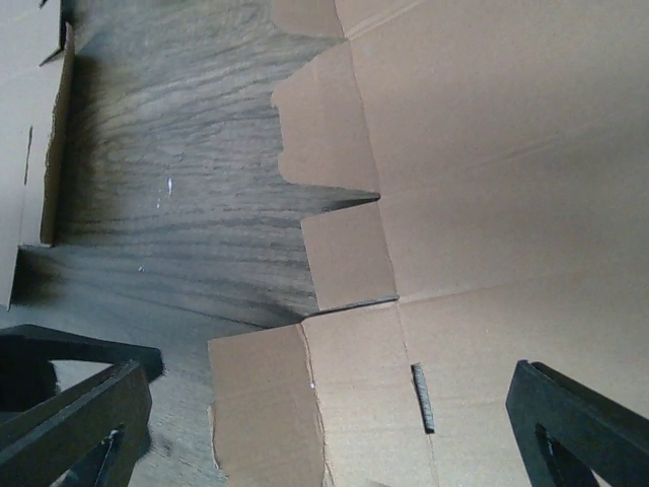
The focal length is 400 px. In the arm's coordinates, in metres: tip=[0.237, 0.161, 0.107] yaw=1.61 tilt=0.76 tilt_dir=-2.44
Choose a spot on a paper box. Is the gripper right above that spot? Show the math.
Paper box: pixel (487, 203)
Spot straight below the gripper: (436, 346)
Error right in the image ≈ 0.024 m
Error up in the image ≈ 0.062 m
Image right, in the arm's axes = (cos(yaw), sin(yaw)) = (cos(1.61), sin(1.61)) = (-0.039, 0.999)
Image up, in the arm's axes = (-sin(yaw), cos(yaw)) = (-0.999, -0.039)
Move = error right * image right + error up * image up = 0.024 * (-0.039, 0.999) + 0.062 * (-0.999, -0.039) = (-0.063, 0.022) m
Target = tip + move = (0.237, 0.161) + (-0.063, 0.022) = (0.174, 0.183) m
Distance to move = sqrt((-0.063)^2 + 0.022^2) = 0.067 m
Lined up (within 0.02 m)? 0.067 >= 0.02, so no
